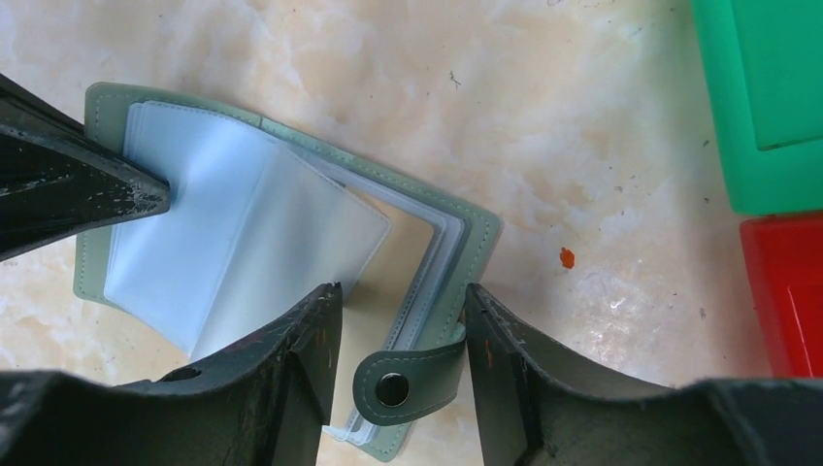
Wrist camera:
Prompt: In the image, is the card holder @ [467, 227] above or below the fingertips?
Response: Above

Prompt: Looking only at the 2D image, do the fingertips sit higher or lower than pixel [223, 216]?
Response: Lower

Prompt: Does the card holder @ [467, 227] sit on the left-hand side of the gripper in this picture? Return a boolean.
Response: False

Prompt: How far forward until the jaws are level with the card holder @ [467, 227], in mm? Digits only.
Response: 19

